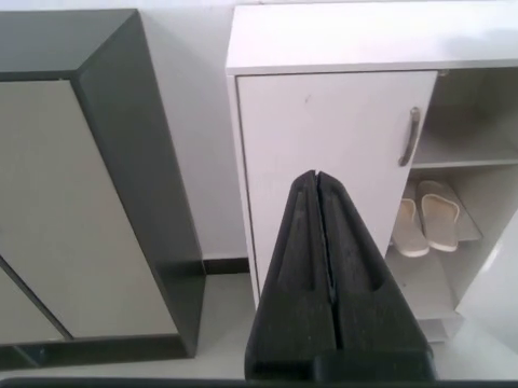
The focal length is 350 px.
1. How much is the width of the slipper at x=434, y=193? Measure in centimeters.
8.2
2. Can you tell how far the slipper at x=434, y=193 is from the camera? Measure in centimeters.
81.6
